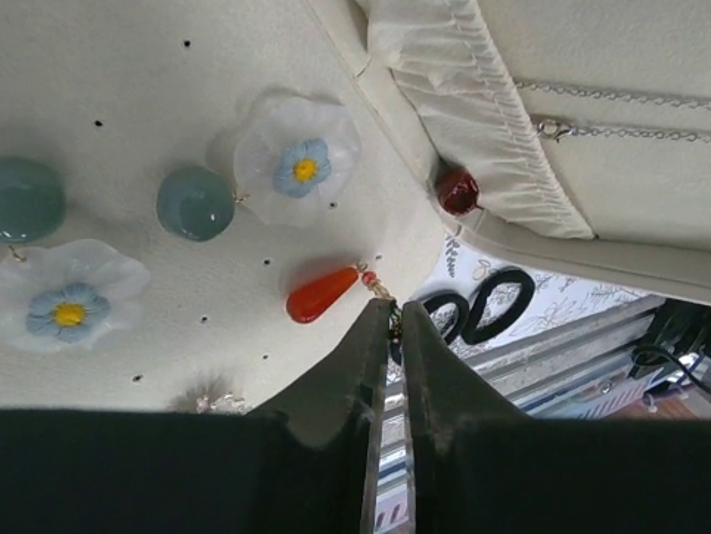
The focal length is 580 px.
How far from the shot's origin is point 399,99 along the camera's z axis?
5.28 inches

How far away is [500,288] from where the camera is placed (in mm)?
265

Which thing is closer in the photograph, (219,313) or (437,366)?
(437,366)

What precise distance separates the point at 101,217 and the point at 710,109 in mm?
115

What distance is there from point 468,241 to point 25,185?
0.370ft

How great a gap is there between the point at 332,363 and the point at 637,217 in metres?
0.088

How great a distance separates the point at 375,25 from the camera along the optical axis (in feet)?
0.368

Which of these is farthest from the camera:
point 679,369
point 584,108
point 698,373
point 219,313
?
point 679,369

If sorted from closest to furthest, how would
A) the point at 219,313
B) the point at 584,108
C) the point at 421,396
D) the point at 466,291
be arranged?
the point at 421,396
the point at 584,108
the point at 219,313
the point at 466,291

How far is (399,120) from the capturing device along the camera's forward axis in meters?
0.137

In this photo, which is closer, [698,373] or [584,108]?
[584,108]

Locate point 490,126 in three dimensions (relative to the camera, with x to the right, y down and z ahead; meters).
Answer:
(0.030, -0.032, 0.126)

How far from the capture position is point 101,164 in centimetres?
10.5

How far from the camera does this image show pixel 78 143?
0.102m

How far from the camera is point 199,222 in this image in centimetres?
11.4

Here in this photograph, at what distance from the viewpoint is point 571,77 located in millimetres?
109

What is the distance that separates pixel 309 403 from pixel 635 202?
0.096 m

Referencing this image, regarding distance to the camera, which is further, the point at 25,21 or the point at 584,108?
the point at 584,108

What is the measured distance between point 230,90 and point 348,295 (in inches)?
2.76

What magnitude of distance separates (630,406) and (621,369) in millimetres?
90

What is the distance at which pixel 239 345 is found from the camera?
0.152m

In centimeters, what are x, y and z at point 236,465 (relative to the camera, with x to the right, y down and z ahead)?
(-0.7, 1.1, 3.4)

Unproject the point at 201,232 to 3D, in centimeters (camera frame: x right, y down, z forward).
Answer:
(-3.0, -0.7, 11.5)
